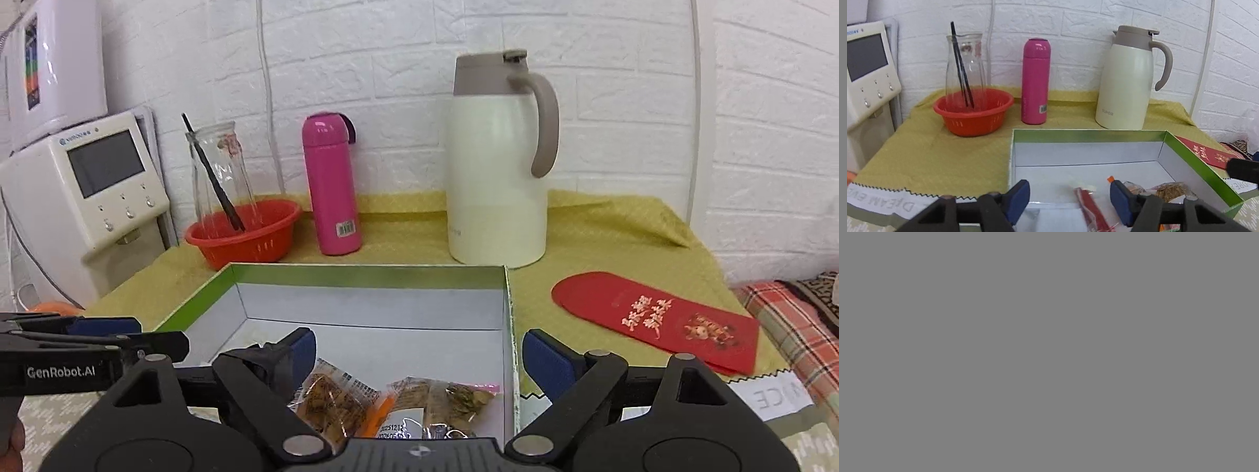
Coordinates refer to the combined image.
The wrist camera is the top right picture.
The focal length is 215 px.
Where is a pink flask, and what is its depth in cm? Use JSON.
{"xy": [1036, 81], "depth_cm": 45.8}
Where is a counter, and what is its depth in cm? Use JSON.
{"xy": [925, 148], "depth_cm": 33.7}
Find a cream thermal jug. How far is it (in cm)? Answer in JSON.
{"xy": [1126, 81], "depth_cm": 47.0}
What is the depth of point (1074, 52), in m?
0.528
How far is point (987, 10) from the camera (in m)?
0.433
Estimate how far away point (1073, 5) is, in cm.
47.0
